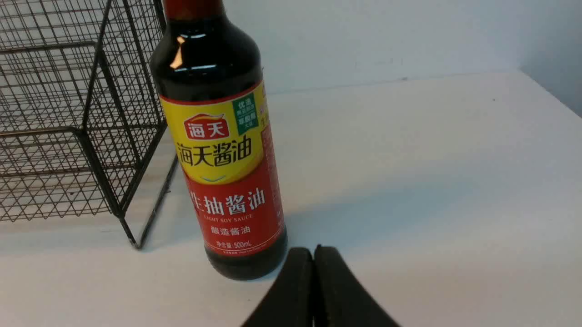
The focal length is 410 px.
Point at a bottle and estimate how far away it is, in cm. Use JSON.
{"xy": [207, 71], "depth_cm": 20.9}
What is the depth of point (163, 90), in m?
0.22
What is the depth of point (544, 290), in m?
0.29
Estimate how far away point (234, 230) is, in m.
0.28
